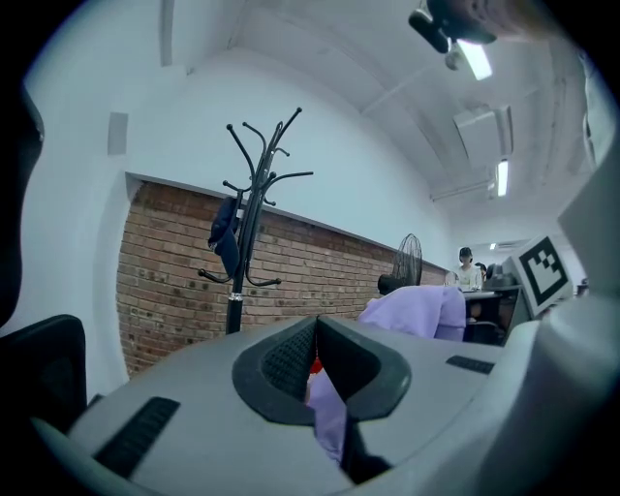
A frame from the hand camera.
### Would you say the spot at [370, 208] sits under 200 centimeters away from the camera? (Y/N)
Y.

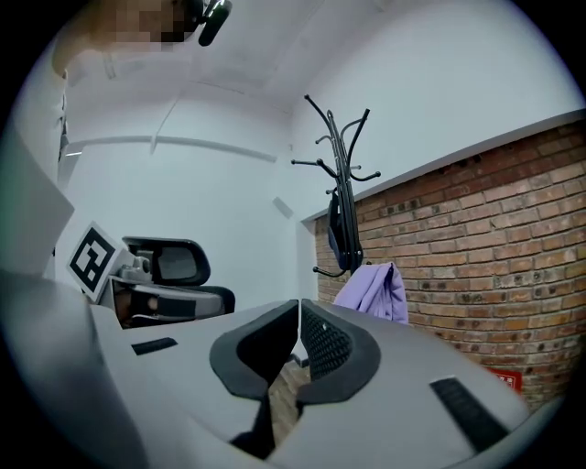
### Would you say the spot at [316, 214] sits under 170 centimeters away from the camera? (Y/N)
Y.

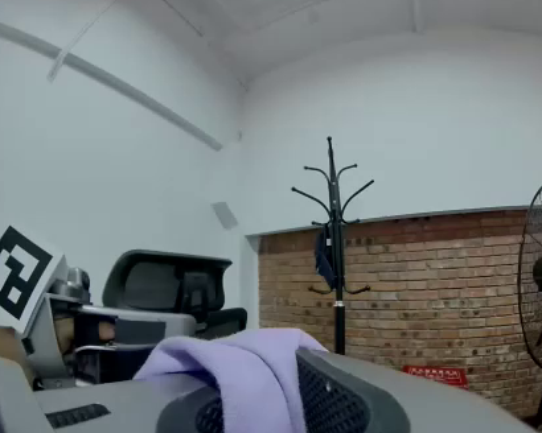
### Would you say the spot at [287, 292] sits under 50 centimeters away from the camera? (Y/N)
N.

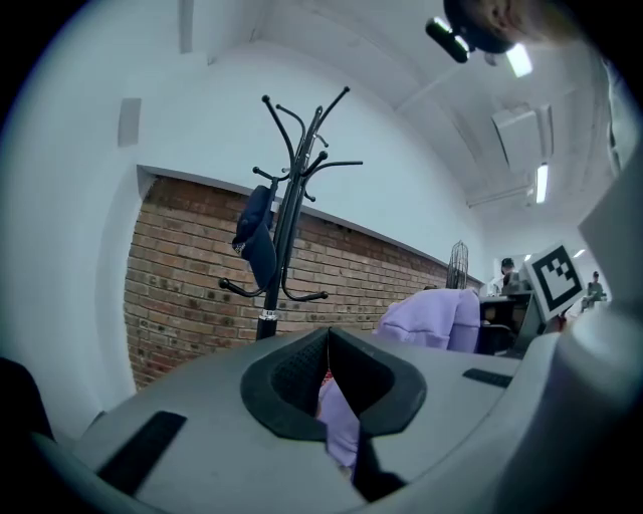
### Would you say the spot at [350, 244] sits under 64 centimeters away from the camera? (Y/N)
N.

